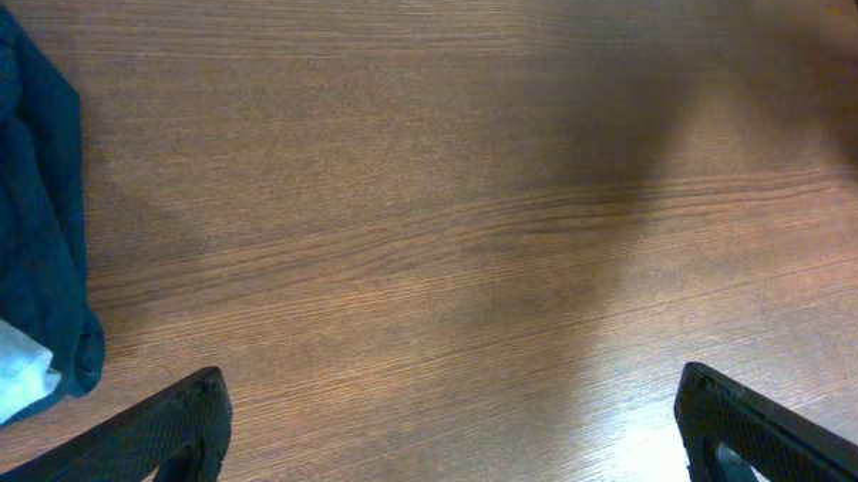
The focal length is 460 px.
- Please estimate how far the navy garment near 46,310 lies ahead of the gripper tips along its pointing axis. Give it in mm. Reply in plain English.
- About 109 mm.
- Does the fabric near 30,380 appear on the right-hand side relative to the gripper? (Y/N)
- N
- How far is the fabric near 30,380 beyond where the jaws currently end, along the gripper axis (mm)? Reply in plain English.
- Estimated 66 mm.
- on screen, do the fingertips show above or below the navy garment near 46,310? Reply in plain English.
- The fingertips appear below the navy garment near 46,310 in the camera image.
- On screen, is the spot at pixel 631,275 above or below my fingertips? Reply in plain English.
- The spot at pixel 631,275 appears above the fingertips in the frame.
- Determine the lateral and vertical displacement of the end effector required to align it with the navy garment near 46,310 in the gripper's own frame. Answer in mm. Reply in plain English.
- Go 198 mm to the left and 61 mm down.
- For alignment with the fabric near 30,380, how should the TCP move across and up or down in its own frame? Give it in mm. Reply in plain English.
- The in-plane displacement from the gripper axis to the fabric near 30,380 amounts to 169 mm to the left and 63 mm down.
